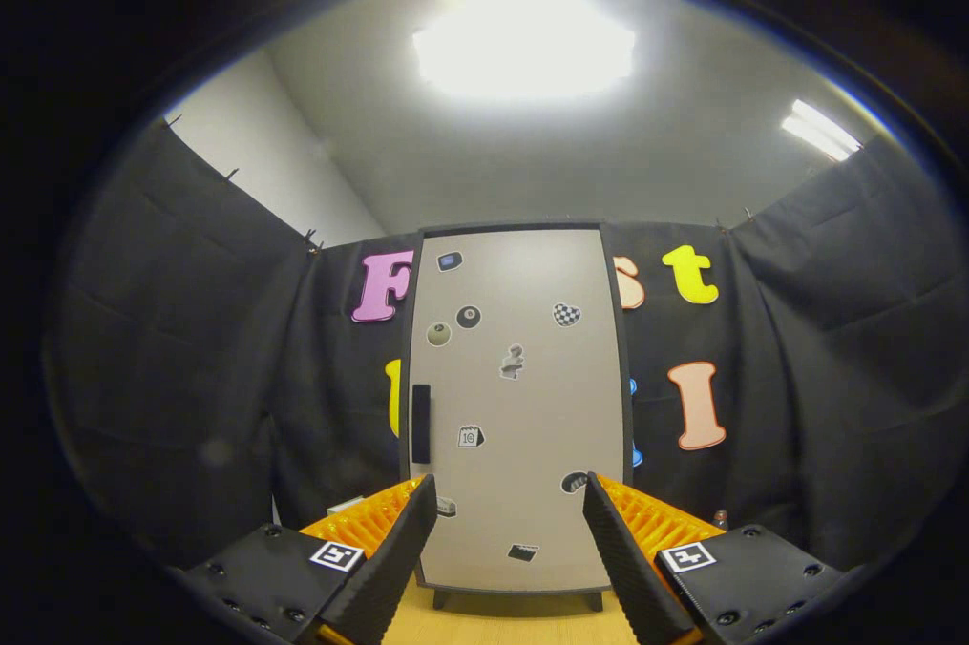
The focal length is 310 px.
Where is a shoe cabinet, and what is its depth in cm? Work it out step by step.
Pixel: (516, 410)
Edge pixels: (405, 411), (630, 408)
Apparent size = sqrt((630 - 405)**2 + (411 - 408)**2) = 225 px
Physical size ~ 35.6 cm
Distance from the camera = focal length * physical size / apparent size = 310 * 35.6 / 225 = 49.0 cm
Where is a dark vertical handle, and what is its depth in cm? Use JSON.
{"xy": [421, 424], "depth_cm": 46.8}
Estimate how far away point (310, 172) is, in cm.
124.8
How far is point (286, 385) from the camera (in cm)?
96.6
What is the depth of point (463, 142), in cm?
146.4
